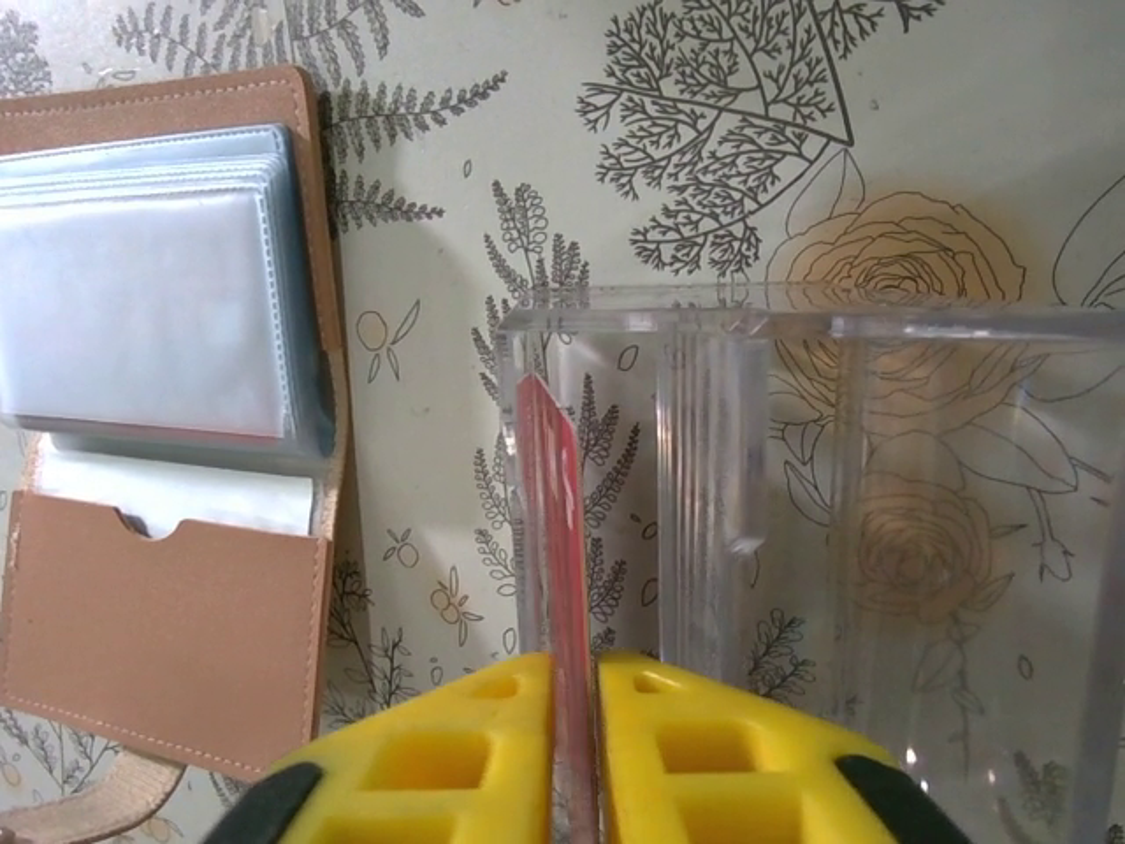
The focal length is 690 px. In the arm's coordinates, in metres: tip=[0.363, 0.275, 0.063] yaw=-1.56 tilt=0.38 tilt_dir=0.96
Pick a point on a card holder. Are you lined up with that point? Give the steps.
Card holder: pixel (167, 616)
Going straight down, the gripper lands at: (646, 549)
Gap right in the picture: about -0.116 m
Gap up in the picture: about -0.026 m
Picture right, in the arm's axes = (cos(yaw), sin(yaw)) = (cos(-1.56), sin(-1.56)) = (0.011, -1.000)
Picture up, in the arm's axes = (-sin(yaw), cos(yaw)) = (1.000, 0.011)
Move = gap right * picture right + gap up * picture up = -0.116 * (0.011, -1.000) + (-0.026) * (1.000, 0.011) = (-0.027, 0.116) m
Goal = tip + move = (0.363, 0.275) + (-0.027, 0.116) = (0.336, 0.391) m
Length of the move = sqrt((-0.027)^2 + 0.116^2) = 0.119 m
Lined up (within 0.02 m)? 0.119 >= 0.02, so no
